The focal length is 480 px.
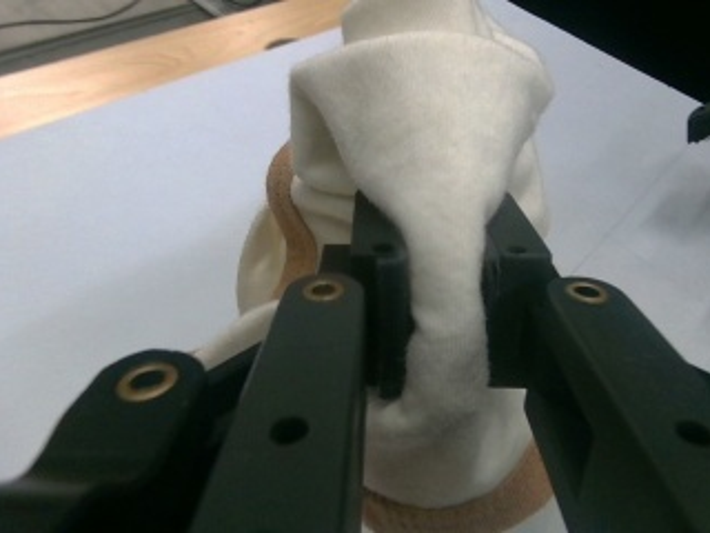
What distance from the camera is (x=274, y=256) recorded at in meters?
0.154

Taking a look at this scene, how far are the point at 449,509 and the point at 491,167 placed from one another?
70mm

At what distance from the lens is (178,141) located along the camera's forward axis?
322 millimetres

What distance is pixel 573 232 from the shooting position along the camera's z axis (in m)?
0.310

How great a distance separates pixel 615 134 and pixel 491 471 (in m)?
0.386

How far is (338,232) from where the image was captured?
0.128 metres

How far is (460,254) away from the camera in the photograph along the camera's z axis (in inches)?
3.43

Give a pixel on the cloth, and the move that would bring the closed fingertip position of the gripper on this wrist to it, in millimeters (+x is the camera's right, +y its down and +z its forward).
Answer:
[431,200], offset (1, -8, -16)

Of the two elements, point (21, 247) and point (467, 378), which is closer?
point (467, 378)

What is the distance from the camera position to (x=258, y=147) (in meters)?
0.326

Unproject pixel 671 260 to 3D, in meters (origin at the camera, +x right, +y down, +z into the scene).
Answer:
(0.211, -0.004, 0.303)

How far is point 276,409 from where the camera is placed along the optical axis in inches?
2.27

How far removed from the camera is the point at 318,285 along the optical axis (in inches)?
3.26

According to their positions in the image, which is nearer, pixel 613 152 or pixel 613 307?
pixel 613 307

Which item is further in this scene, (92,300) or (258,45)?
(258,45)

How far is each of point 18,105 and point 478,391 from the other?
383 millimetres

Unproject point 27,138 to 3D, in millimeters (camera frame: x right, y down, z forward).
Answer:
(-199, -78, 310)

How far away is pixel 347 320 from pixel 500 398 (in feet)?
0.130
